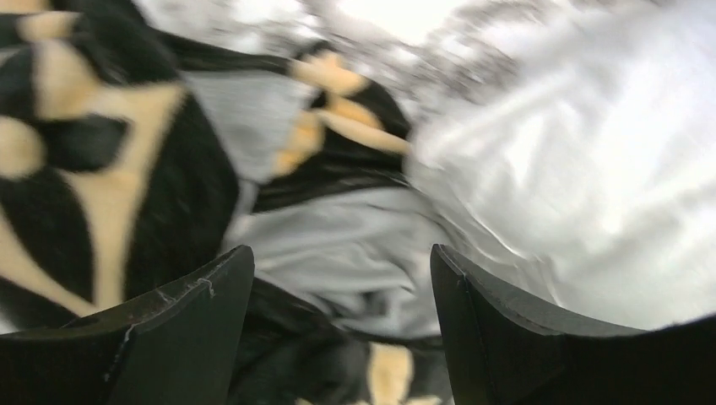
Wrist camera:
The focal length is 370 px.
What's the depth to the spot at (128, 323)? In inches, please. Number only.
2.8
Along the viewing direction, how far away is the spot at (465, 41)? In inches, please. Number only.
13.5
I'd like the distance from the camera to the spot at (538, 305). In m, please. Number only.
0.085
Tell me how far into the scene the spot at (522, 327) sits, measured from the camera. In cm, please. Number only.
6.9
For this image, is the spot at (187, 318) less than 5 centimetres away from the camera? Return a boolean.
False
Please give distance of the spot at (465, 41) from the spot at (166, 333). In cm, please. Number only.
35.0
